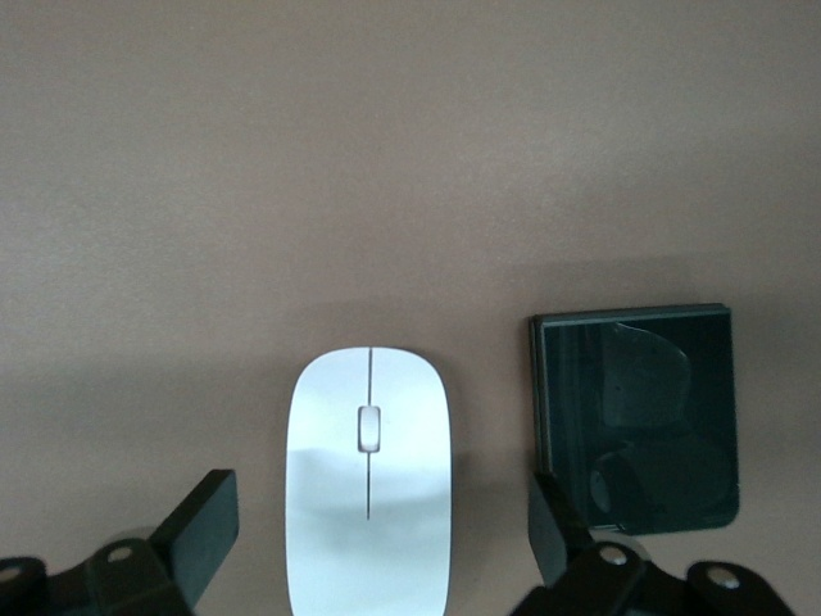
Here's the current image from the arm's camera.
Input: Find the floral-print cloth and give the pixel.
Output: I can't spot any floral-print cloth.
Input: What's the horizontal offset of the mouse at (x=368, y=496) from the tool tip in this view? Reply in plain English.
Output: For the mouse at (x=368, y=496): 5 mm left.
